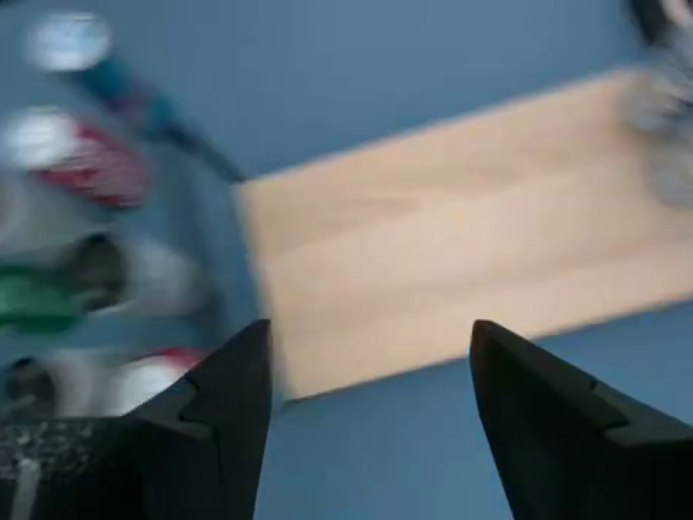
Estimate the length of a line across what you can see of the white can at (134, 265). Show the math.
Physical size ≈ 5.7 cm
Edge pixels: (134, 234), (134, 312)
Apparent size = 312 − 234 = 78 px
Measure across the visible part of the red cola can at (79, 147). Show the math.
Physical size ≈ 5.6 cm
Edge pixels: (64, 186), (89, 125)
Apparent size = √((89 − 64)² + (186 − 125)²) = 66 px
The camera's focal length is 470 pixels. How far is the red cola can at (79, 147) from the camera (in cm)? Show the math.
Distance = focal length × physical size / apparent size = 470 × 5.6 / 66 = 39.9 cm
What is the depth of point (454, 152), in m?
0.400
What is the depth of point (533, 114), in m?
0.396
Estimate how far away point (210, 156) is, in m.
0.483
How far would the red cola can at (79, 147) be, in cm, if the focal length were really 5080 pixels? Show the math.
Distance = focal length × physical size / apparent size = 5080 × 5.6 / 66 = 431.0 cm
